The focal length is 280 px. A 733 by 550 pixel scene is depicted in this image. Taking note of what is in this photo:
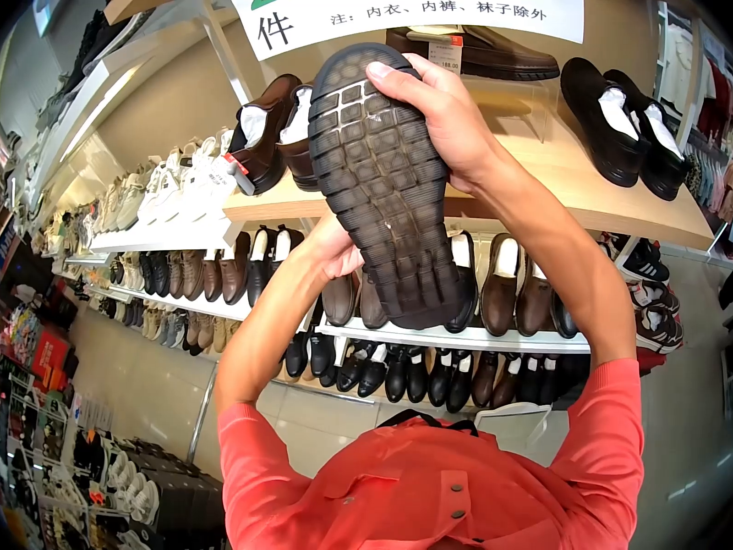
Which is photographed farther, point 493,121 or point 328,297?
point 328,297

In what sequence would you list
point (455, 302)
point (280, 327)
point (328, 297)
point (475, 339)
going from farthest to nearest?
point (328, 297), point (475, 339), point (280, 327), point (455, 302)

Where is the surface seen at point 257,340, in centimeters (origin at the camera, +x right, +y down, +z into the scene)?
(-12.5, 7.5, 30.0)

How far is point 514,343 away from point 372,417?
117.3cm

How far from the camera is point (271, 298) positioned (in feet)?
0.976

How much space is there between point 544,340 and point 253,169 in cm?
79.3

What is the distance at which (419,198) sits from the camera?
20.8cm

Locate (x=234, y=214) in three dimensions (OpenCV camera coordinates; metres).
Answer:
(-0.219, -0.103, 0.425)

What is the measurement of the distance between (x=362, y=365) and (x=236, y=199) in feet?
3.298

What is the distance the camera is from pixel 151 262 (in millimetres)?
1009

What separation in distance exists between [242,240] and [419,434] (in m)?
0.871

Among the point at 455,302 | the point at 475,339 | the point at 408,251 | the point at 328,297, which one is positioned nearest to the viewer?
the point at 408,251

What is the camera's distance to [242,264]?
3.098 ft

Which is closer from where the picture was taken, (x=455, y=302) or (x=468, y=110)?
(x=468, y=110)

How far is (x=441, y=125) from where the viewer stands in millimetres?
154

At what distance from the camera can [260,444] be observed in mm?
248

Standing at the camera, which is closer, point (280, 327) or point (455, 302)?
point (455, 302)

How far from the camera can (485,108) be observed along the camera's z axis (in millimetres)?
425

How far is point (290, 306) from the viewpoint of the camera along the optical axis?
300 millimetres

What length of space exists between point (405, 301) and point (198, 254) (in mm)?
987

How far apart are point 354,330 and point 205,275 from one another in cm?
64.8

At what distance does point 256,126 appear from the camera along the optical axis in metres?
0.392

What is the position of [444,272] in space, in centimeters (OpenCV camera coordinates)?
(6.8, -0.3, 24.2)
